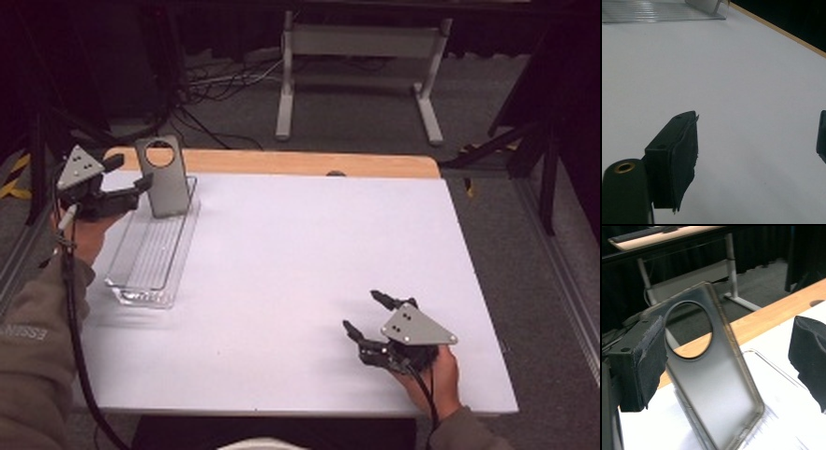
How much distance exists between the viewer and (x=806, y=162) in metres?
0.183

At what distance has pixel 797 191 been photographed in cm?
15.9

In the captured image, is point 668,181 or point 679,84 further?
point 679,84

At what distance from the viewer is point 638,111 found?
0.203 m

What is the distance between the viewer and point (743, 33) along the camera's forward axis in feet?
1.336

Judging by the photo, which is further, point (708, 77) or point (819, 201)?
point (708, 77)

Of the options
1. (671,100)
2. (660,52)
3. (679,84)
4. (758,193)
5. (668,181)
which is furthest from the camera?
(660,52)

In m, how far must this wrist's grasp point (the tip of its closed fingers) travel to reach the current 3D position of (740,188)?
0.071

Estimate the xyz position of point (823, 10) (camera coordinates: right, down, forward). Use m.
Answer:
(0.764, -0.710, 1.324)

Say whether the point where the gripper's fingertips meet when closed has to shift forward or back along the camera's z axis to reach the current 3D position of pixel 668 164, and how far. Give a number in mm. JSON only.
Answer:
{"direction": "back", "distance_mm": 43}

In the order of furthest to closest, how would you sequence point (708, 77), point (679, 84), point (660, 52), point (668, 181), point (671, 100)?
point (660, 52) > point (708, 77) > point (679, 84) > point (671, 100) > point (668, 181)

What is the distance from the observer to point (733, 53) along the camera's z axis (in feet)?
1.078

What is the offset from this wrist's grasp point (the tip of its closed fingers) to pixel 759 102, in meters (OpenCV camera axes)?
(0.032, -0.018, 0.133)

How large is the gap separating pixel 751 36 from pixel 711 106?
0.793 ft

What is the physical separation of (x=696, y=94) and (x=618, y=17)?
0.213 m

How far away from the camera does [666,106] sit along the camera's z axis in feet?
0.702

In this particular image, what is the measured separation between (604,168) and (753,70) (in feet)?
0.737

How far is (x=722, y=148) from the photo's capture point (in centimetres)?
18.3

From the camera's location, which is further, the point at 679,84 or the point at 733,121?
the point at 679,84

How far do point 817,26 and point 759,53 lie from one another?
1.378 metres

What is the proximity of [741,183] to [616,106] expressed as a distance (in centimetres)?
13.7

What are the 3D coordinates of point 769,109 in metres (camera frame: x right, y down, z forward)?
(0.066, -0.003, 0.236)

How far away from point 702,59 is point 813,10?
4.450 ft

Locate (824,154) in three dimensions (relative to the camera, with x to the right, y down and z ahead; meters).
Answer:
(0.052, 0.020, 0.090)

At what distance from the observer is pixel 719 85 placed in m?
0.256

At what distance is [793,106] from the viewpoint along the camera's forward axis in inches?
9.73

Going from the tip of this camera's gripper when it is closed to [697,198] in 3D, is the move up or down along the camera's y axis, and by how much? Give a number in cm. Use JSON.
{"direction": "down", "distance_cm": 5.5}
